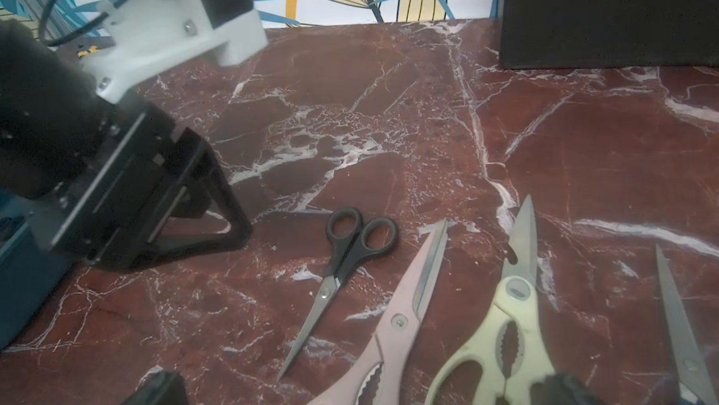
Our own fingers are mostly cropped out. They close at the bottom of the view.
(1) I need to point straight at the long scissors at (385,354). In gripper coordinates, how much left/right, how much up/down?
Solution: 1.6 centimeters to the right, 11.9 centimeters down.
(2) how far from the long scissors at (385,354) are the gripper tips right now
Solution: 16.2 centimeters.
